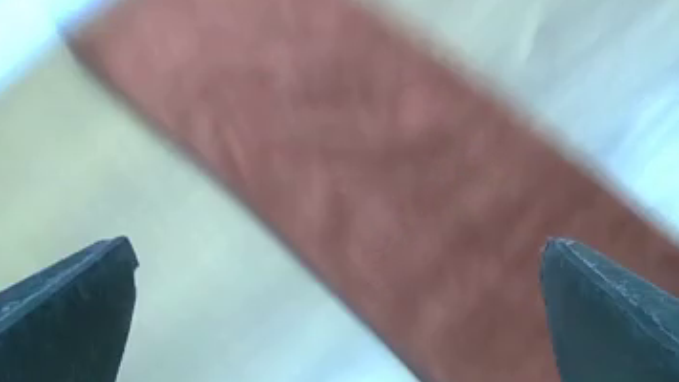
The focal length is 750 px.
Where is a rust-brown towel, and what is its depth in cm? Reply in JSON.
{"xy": [414, 190], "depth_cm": 43.3}
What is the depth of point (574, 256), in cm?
13.2
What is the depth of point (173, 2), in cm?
50.1
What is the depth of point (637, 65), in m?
0.432
